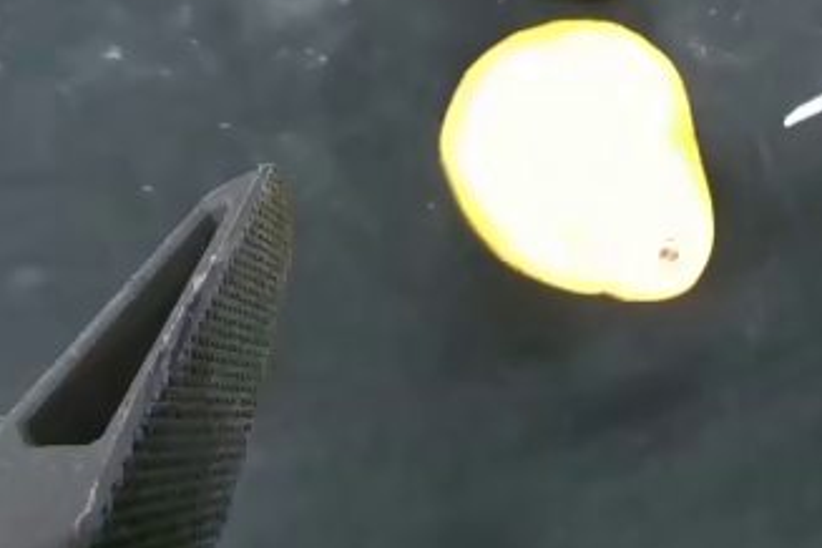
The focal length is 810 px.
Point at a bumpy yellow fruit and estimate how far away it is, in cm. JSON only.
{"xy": [569, 149], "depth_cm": 18.6}
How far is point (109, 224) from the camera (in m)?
0.231
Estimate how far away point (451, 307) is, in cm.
25.3
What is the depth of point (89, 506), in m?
0.068
